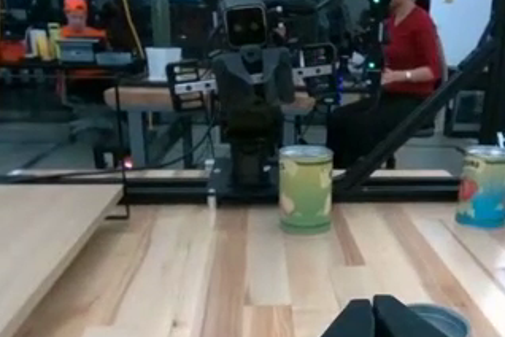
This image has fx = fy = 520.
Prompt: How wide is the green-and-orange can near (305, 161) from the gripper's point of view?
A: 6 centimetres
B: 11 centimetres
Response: A

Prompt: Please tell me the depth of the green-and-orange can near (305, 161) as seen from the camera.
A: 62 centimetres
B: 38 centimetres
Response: A

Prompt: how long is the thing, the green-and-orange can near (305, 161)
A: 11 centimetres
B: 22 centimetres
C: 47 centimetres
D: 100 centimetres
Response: A

